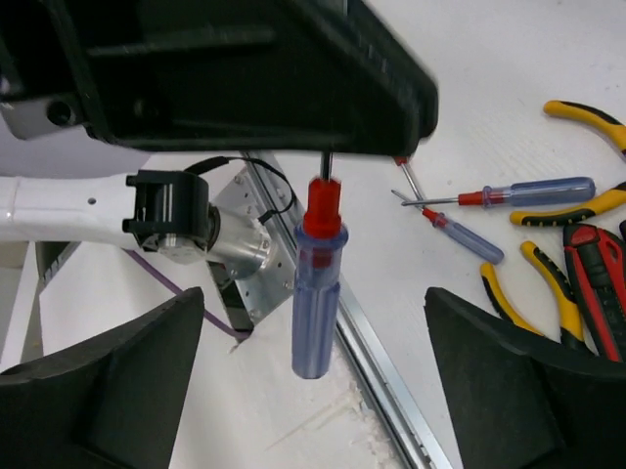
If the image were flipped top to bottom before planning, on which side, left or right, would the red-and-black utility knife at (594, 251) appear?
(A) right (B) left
(A) right
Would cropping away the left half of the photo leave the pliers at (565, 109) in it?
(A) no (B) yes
(B) yes
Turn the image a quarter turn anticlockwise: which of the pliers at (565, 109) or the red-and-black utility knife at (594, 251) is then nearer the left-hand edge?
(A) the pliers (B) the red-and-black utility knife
(A) the pliers
